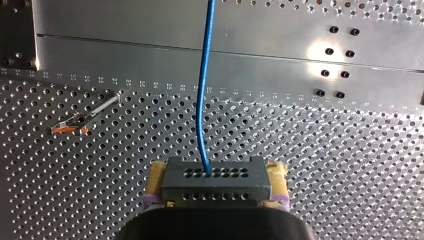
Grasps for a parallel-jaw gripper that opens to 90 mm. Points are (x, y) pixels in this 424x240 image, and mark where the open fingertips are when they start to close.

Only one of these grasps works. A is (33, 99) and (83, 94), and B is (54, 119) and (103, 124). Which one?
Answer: B

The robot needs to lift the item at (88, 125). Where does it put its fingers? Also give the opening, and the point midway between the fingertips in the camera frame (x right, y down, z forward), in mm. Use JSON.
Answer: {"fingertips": [[42, 120], [115, 125]], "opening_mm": 77, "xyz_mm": [-143, -6, 323]}

